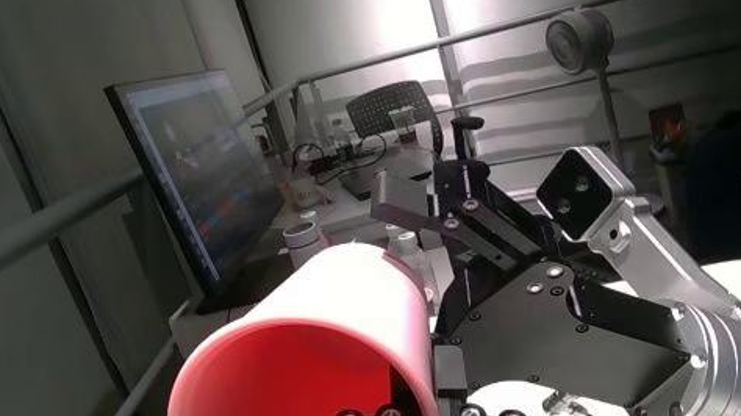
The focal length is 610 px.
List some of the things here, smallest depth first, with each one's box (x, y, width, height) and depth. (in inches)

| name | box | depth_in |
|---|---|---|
| clear plastic bottle | [396, 231, 43, 82] | 43.8 |
| black computer monitor | [105, 70, 178, 227] | 44.2 |
| white cylindrical container | [283, 221, 45, 50] | 45.3 |
| clear plastic bottle | [289, 144, 33, 66] | 70.1 |
| clear plastic bottle | [330, 119, 25, 42] | 98.4 |
| black mesh chair | [345, 80, 99, 76] | 117.7 |

